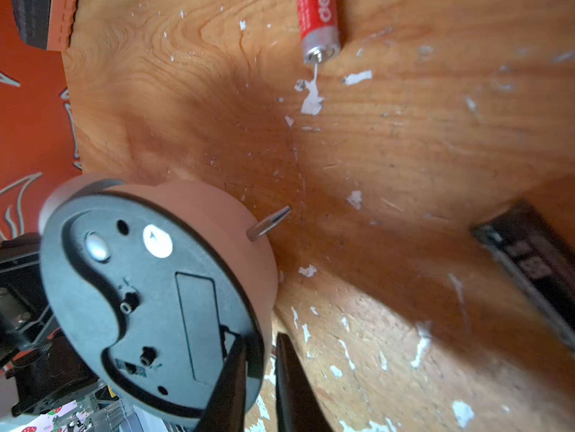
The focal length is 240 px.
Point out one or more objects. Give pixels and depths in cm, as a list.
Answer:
- battery cover (197,325): 9.8 cm

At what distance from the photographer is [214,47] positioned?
5.44 inches

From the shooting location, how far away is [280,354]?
0.086 m

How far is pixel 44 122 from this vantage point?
44.3cm

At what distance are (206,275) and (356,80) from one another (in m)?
0.088

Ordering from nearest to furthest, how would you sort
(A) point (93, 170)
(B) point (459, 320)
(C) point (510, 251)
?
(C) point (510, 251), (B) point (459, 320), (A) point (93, 170)

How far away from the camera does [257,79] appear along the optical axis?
12.3 cm

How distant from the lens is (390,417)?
115 mm

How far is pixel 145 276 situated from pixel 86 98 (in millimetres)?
400

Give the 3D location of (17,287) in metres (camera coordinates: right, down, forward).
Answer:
(-0.178, 0.044, 0.141)

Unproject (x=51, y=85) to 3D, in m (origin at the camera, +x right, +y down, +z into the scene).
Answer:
(-0.479, -0.247, 0.436)

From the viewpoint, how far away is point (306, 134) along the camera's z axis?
111mm

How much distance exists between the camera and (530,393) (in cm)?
8.2

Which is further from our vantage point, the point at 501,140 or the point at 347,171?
the point at 347,171

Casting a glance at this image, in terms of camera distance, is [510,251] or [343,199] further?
[343,199]

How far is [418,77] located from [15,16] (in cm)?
50.9

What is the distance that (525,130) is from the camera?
0.229 feet

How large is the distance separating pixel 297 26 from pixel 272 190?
0.070 metres
